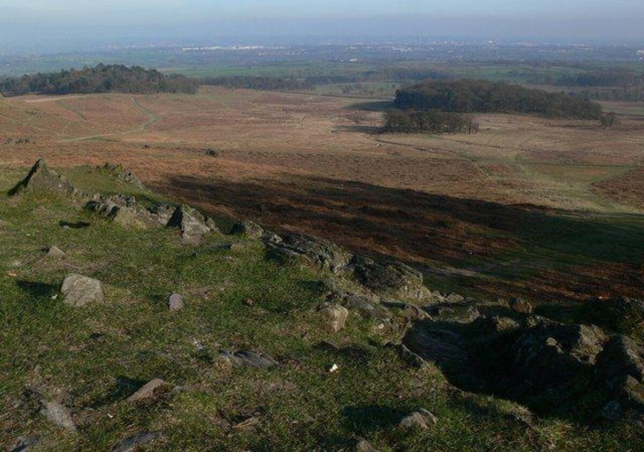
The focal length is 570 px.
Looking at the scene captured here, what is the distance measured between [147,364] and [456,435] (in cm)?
493

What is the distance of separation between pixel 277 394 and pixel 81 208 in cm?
1334

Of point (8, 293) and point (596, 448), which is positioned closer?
point (596, 448)

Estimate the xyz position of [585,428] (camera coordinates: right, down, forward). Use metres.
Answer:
(3.85, 2.96, 8.27)

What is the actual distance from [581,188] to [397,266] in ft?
169

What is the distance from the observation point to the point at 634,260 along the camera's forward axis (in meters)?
31.3

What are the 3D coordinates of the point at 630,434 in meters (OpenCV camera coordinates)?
(4.36, 2.94, 7.99)

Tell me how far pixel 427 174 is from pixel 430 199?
24.8m

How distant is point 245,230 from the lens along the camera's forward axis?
18859 mm

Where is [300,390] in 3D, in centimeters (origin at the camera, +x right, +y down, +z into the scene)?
(-34, 260, 895)

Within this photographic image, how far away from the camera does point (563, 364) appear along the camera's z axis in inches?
403

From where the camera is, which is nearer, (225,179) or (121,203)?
(121,203)

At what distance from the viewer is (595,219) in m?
42.4

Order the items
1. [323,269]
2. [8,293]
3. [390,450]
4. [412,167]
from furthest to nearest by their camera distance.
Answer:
[412,167], [323,269], [8,293], [390,450]

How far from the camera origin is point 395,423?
8039 millimetres

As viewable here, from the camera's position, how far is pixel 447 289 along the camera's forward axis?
23141mm

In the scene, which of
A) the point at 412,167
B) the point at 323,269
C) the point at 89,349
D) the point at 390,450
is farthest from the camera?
the point at 412,167

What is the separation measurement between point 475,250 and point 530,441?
22811 mm

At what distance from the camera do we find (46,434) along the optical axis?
23.2 ft

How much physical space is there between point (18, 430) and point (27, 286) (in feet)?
17.9

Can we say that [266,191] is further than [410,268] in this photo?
Yes

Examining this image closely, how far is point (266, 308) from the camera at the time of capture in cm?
1232

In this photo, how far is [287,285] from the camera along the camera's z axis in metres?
13.7
